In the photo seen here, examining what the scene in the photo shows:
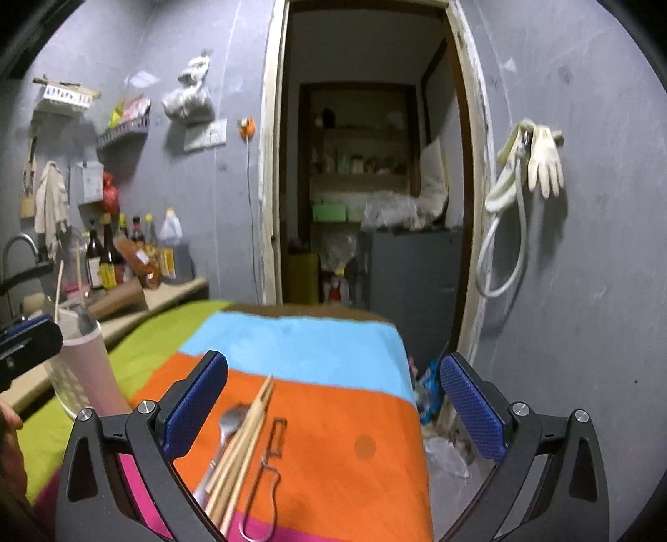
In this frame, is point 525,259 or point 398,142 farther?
point 398,142

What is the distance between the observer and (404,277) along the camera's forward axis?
1149mm

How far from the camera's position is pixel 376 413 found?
255 millimetres

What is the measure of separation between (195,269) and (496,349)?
114.2 centimetres

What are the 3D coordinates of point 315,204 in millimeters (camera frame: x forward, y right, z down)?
(1893, -119, -561)

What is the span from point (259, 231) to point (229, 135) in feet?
1.144

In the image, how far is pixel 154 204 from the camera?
768 millimetres

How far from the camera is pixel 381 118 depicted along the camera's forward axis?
1.788 meters

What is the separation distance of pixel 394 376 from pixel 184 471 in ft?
0.914

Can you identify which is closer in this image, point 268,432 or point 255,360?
point 268,432

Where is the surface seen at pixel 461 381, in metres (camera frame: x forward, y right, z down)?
(0.086, 0.051, 0.041)

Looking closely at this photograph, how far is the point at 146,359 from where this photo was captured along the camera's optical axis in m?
0.314

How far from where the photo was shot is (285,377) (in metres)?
0.321

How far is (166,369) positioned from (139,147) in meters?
0.939

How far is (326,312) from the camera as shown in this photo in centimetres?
51.7

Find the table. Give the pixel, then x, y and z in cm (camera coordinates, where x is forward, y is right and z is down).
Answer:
(325, 311), at (52.3, -1.1, 6.7)

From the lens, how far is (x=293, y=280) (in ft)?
5.876

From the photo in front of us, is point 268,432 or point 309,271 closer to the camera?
point 268,432
